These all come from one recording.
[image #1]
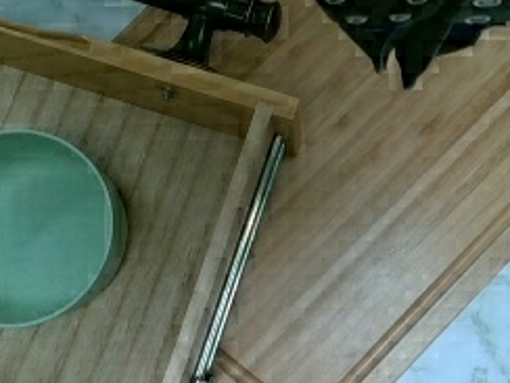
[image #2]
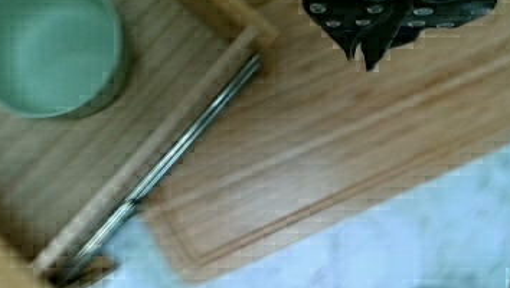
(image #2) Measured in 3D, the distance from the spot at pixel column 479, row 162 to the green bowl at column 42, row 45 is 39.5 cm.
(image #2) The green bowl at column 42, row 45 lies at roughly 38.4 cm from the camera.
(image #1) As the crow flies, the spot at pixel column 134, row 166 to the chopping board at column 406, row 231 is 18.2 cm.
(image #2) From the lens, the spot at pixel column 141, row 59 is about 39.0 cm away.
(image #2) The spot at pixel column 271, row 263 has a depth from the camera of 38.2 cm.
